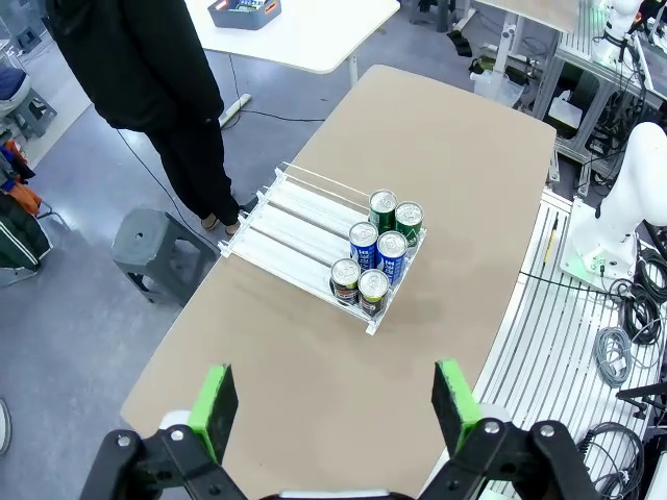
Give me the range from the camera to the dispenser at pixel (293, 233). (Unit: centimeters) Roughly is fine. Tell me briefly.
The z-distance from the camera to the dispenser at pixel (293, 233) is 82 centimeters.

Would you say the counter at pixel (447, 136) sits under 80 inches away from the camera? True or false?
True

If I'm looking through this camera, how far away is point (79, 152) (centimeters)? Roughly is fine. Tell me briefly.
Along the camera's viewing axis, point (79, 152) is 237 centimeters out.

